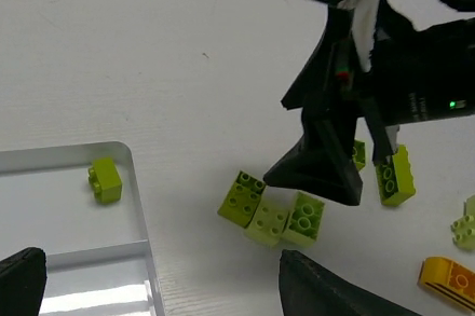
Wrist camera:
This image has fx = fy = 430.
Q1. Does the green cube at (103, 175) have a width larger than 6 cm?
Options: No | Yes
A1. No

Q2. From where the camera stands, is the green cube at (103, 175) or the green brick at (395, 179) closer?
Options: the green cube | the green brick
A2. the green cube

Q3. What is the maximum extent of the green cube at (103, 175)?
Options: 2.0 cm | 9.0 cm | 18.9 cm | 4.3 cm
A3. 4.3 cm

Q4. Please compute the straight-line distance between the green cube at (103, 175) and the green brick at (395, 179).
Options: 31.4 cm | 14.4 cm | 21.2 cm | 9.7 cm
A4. 31.4 cm

